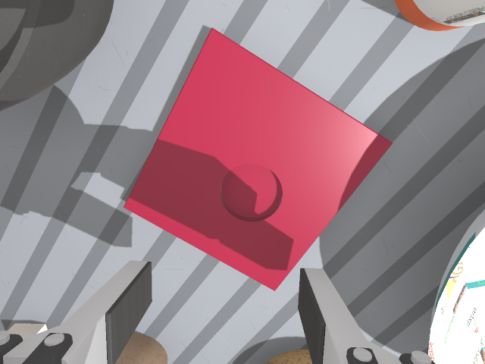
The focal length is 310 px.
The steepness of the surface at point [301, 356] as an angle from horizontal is 80°.
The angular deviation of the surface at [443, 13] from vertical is 0°.
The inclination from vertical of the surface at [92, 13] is 14°.
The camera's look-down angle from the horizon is 70°.
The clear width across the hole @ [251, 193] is 30 mm.
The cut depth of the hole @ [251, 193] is 4 mm.
